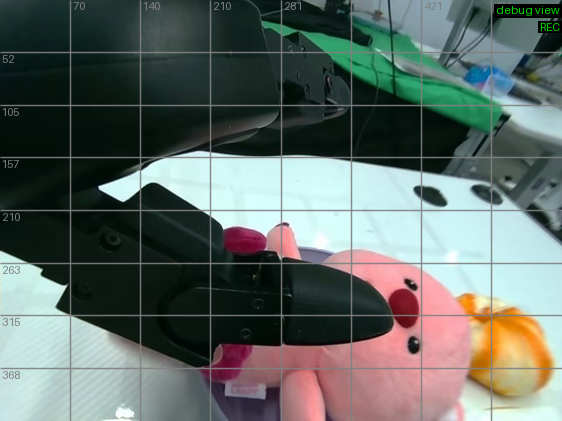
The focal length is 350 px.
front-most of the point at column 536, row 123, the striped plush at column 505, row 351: the striped plush at column 505, row 351
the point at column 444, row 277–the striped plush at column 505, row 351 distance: 5.0 inches
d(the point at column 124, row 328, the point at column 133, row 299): 0.3 inches
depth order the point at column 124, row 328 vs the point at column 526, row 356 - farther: the point at column 526, row 356
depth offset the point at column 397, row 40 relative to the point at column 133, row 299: 46.5 inches
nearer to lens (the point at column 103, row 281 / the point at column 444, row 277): the point at column 103, row 281
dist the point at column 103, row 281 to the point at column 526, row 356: 13.6 inches
